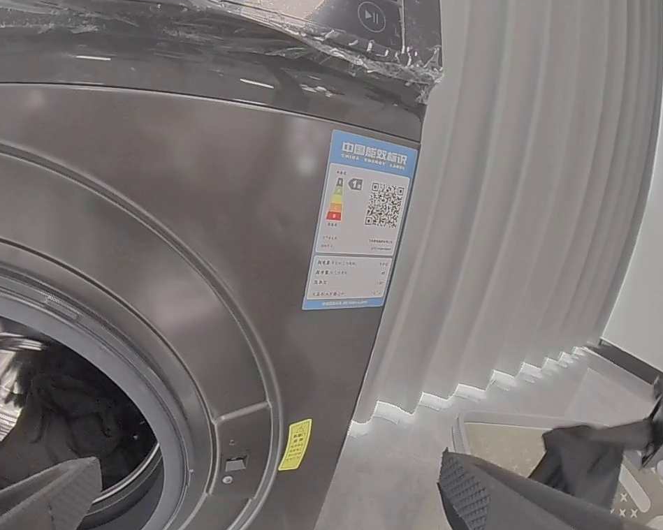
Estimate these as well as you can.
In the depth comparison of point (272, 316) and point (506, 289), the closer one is point (272, 316).
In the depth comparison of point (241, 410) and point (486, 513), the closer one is point (486, 513).
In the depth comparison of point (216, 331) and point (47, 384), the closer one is point (216, 331).
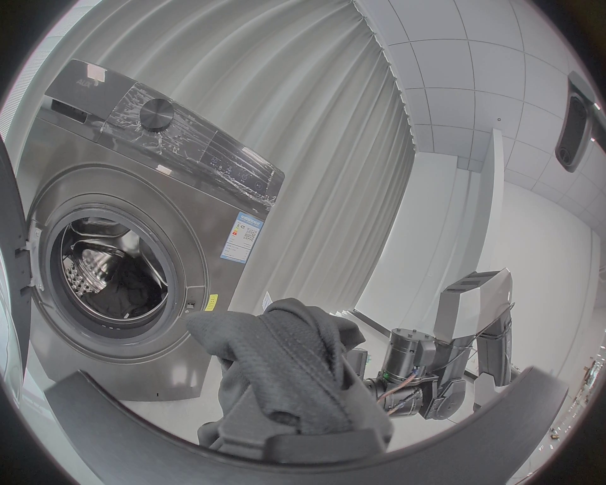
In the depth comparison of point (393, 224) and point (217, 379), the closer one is point (217, 379).
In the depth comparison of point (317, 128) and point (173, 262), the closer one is point (173, 262).
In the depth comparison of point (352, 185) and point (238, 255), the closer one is point (238, 255).
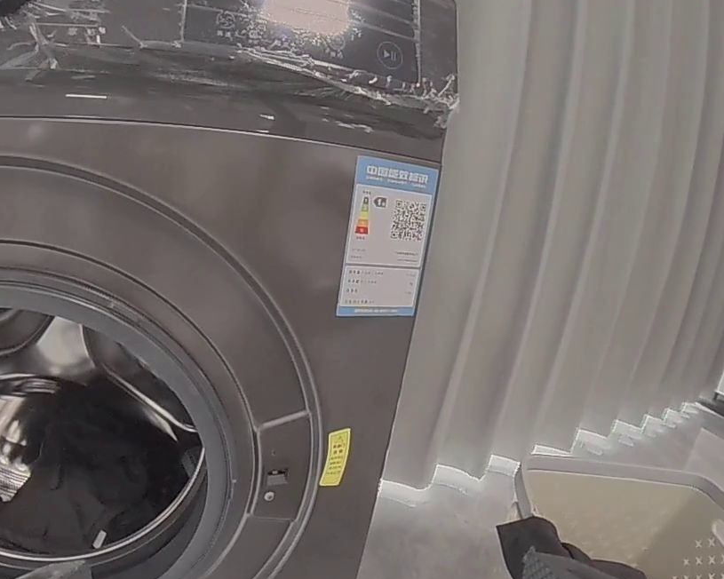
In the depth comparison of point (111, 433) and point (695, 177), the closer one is point (111, 433).
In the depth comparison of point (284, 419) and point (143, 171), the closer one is point (143, 171).
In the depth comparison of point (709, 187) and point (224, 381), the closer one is point (224, 381).
